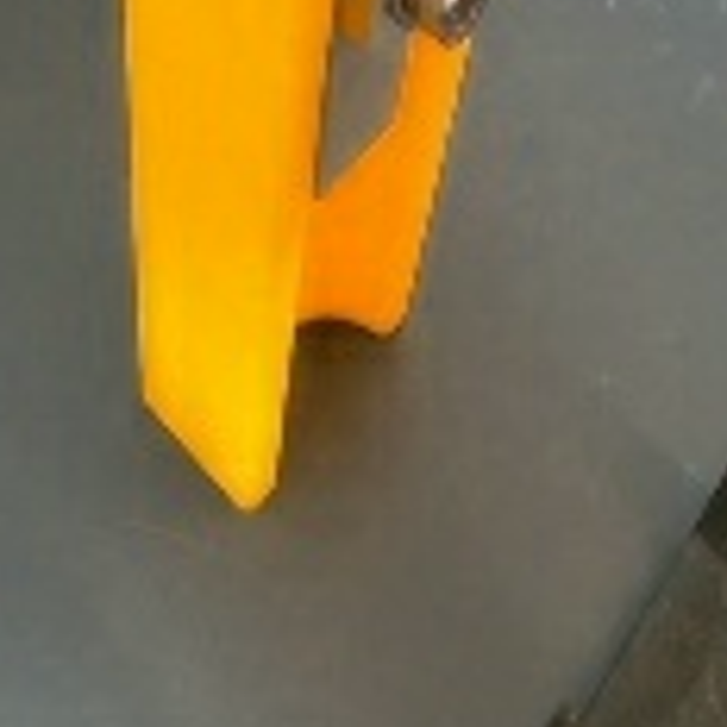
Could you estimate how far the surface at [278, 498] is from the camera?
I'd say 17.7 cm.

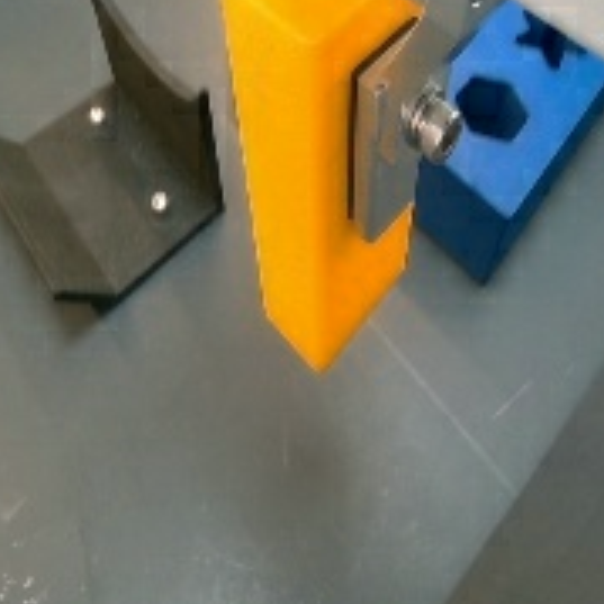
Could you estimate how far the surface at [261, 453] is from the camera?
I'd say 27.4 cm.

